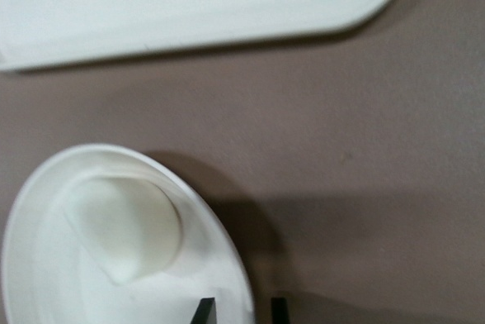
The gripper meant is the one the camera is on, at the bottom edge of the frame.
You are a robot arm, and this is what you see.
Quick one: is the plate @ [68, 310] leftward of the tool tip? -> Yep.
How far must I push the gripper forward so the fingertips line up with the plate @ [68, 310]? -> 0.064 meters.
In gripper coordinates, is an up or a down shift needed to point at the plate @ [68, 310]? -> Down.
